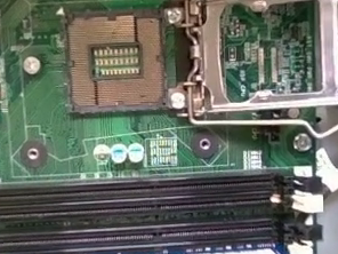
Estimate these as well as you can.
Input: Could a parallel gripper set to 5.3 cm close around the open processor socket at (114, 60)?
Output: Yep
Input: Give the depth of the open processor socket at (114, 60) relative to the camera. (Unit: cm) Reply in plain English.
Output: Its depth is about 19.4 cm.
